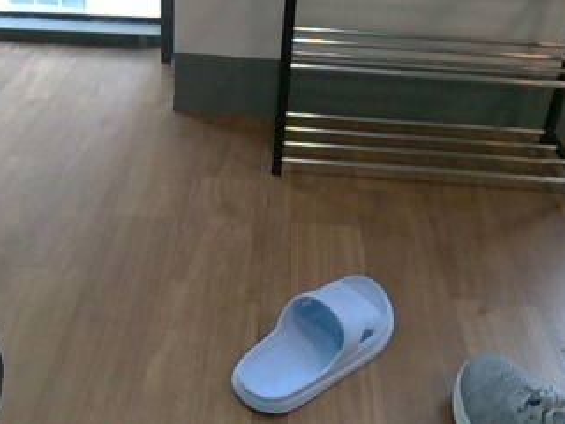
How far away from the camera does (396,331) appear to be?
85.0 centimetres

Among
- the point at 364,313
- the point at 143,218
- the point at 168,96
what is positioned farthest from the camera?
the point at 168,96

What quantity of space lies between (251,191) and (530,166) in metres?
0.463

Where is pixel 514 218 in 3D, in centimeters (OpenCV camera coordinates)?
(33.3, 0.9, 105.3)

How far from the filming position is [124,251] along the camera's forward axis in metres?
0.939

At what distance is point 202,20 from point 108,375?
680 millimetres

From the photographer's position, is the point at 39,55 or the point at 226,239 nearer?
the point at 226,239

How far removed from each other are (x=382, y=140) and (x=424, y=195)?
186 mm

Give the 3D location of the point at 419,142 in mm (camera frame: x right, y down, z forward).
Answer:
(233, -121, 1243)

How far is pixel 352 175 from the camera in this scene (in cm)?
113.1

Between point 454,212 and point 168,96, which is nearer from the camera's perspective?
point 454,212

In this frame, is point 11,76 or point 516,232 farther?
point 11,76

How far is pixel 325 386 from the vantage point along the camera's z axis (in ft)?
2.510

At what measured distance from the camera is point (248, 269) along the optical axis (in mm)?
923

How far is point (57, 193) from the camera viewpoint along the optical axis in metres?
1.048

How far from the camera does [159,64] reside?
147.1cm

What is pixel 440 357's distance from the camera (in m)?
0.818

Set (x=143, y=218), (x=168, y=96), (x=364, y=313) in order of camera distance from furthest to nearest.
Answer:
(x=168, y=96), (x=143, y=218), (x=364, y=313)

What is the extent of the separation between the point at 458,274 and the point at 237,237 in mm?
296

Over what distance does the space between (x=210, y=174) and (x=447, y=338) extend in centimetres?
45.9

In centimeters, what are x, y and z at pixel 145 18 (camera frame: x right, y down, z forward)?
(-33.2, -46.8, 167.8)

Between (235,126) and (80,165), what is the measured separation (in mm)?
289

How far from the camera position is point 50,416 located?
2.328ft
